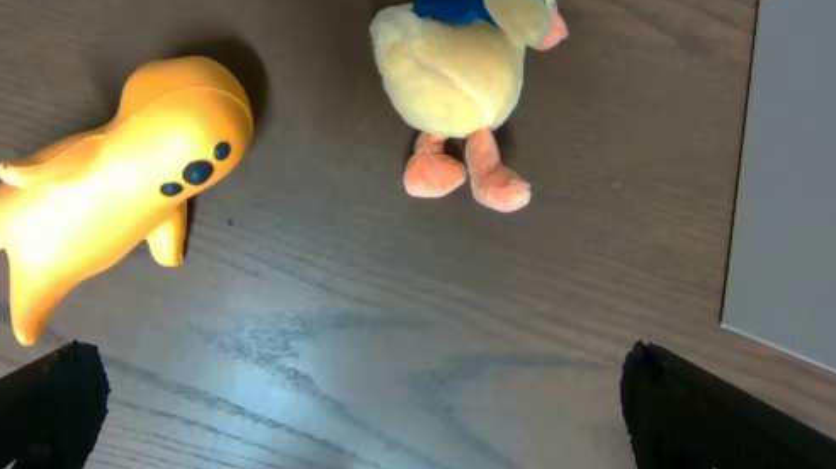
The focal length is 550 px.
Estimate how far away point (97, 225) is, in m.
0.24
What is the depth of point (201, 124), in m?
0.24
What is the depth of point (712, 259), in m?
0.30
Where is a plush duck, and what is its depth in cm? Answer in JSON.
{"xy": [452, 39], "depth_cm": 24.2}
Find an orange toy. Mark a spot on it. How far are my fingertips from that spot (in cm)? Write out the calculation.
Where the fingertips would meet: pixel (351, 374), depth ≈ 9.5 cm
Orange toy: pixel (90, 197), depth ≈ 23.9 cm
Forward = object depth - fingertip depth = 23.9 - 9.5 = 14.4 cm
Right of the fingertips ≈ -11.5 cm
Down from the fingertips ≈ -2.5 cm
Straight-line distance = √(forward² + right² + down²) = √(14.4² + (-11.5)² + (-2.5)²) = 18.6 cm
